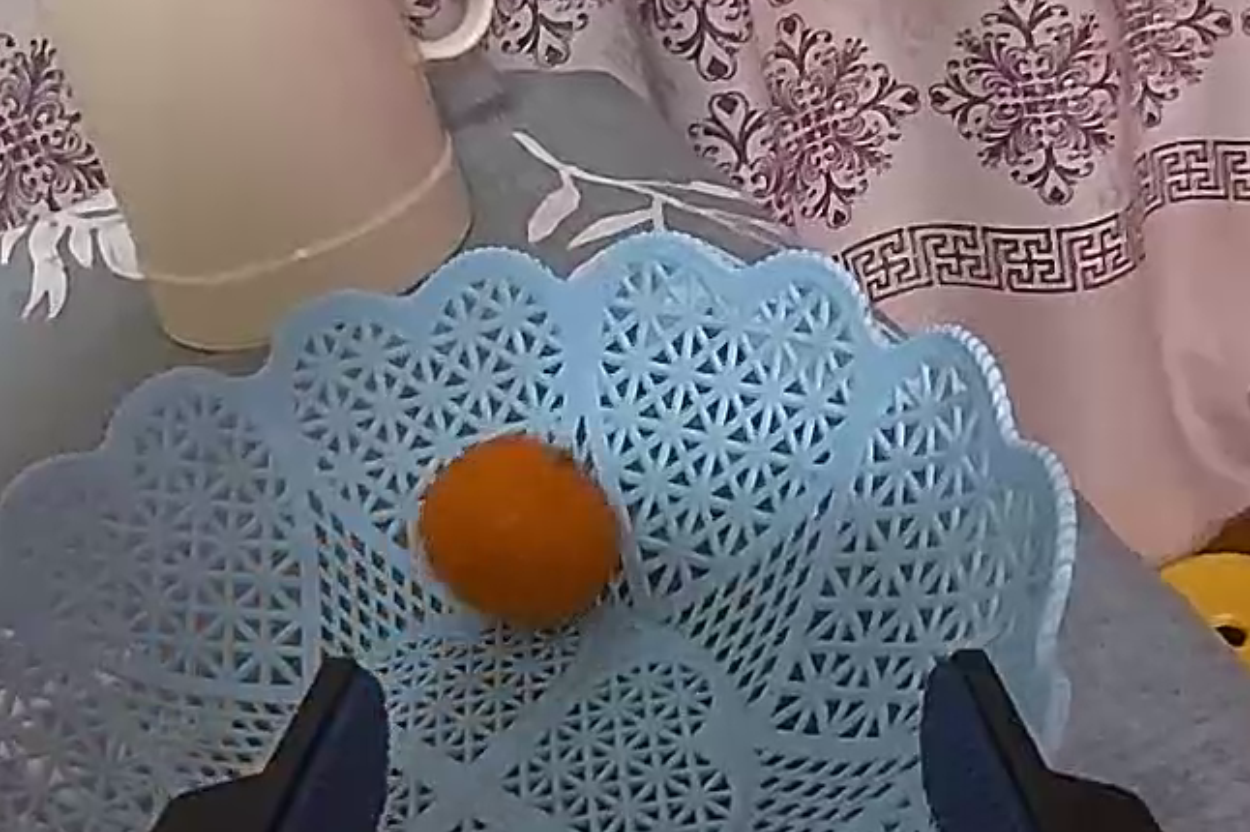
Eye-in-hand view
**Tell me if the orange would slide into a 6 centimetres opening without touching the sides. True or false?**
True.

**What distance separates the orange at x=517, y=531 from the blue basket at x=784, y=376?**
Around 6.1 centimetres, point to point.

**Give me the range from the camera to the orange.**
Roughly 22.6 centimetres from the viewpoint.

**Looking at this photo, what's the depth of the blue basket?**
23.6 centimetres or so.

